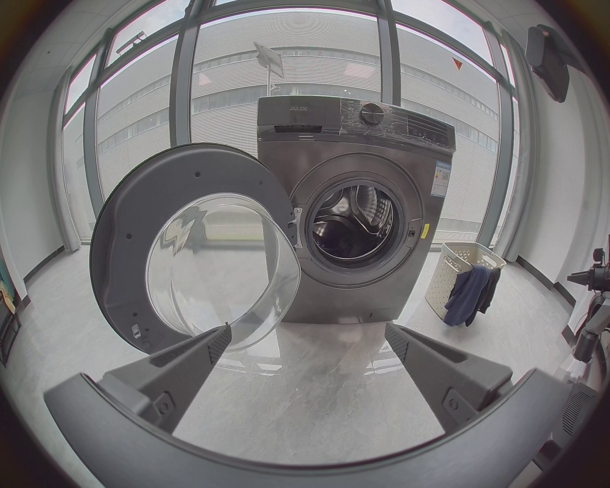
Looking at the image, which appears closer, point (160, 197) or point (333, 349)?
point (160, 197)

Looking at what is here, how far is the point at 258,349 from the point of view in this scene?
0.585 m

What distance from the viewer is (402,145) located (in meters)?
0.367

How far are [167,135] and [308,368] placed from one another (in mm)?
1651

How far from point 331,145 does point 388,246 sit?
381 millimetres

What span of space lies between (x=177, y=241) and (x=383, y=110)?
1.768 ft

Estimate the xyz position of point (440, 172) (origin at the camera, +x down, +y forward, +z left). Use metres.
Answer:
(-0.216, 0.392, -0.414)

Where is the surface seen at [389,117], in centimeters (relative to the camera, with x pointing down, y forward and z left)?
(-33.0, 33.5, -22.0)

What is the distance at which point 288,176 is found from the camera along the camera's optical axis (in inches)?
16.74

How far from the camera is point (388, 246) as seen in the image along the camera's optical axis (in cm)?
54.6

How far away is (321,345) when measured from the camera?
0.614m

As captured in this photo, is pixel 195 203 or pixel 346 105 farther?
pixel 346 105

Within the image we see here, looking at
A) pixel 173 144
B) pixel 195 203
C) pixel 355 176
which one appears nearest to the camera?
pixel 195 203

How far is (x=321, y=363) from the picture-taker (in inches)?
21.43

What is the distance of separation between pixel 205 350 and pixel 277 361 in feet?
2.054

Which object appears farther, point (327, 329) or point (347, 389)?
point (327, 329)

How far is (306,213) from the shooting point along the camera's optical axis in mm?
478

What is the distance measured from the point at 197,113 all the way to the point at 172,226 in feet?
4.338

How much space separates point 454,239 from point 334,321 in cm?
168.2

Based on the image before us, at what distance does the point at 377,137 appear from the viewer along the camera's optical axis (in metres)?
0.361

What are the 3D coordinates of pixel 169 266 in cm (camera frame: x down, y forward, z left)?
(3.5, 20.6, 20.5)

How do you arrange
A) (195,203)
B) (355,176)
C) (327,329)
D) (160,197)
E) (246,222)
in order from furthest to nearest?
(327,329) > (355,176) > (246,222) > (195,203) > (160,197)

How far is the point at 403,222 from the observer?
1.575ft
